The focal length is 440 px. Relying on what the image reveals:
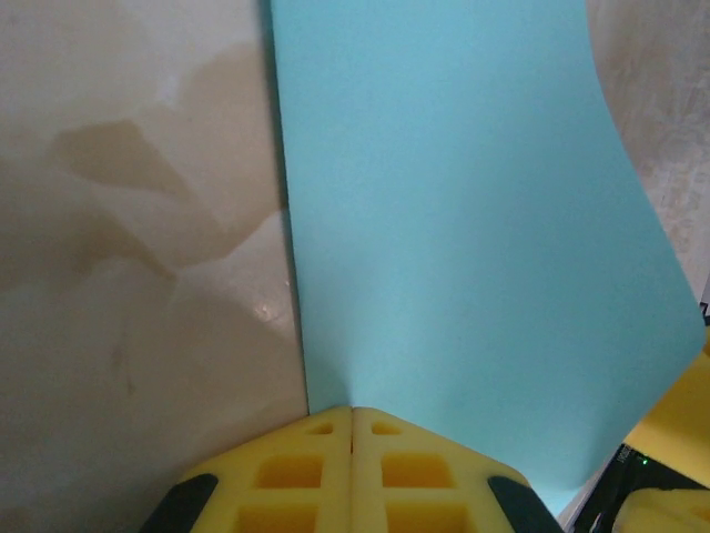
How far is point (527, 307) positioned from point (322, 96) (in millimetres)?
85

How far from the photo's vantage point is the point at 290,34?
0.062 metres

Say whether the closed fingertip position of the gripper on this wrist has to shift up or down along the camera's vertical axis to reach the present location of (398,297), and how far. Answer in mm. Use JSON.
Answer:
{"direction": "up", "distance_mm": 29}

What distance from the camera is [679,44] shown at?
0.627 feet

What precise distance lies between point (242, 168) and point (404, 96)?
0.034 m

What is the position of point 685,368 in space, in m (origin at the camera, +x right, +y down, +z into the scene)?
(0.105, 0.030, 0.134)

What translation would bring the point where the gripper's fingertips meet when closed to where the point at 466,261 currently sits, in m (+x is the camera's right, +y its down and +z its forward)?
(0.027, -0.036, 0.008)

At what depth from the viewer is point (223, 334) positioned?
0.222 ft

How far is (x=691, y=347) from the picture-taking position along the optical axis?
0.447ft

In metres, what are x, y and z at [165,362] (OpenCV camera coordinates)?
(-0.026, 0.013, 0.062)

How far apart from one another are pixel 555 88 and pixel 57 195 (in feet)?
0.366

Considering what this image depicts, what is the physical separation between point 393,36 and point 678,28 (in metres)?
0.184

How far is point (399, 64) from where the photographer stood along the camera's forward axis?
0.076 meters

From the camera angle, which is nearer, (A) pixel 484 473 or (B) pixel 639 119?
(A) pixel 484 473

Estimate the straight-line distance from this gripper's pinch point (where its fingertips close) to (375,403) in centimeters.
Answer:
0.8

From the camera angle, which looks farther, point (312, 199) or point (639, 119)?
point (639, 119)

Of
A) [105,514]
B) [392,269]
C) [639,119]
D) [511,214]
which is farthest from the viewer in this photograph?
[639,119]

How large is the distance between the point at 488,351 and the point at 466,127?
5.9cm

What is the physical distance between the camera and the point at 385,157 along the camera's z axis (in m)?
0.079

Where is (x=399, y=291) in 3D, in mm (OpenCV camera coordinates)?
(11, 4, 91)

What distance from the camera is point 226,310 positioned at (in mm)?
67

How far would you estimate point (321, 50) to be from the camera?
0.066 meters

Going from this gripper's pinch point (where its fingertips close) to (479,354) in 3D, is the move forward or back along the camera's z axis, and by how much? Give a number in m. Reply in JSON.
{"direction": "forward", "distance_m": 0.020}

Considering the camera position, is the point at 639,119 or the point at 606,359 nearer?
the point at 606,359

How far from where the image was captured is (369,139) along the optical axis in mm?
76

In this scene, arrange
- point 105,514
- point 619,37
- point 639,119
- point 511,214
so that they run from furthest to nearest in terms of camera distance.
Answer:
point 639,119 → point 619,37 → point 511,214 → point 105,514

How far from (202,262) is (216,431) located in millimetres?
29
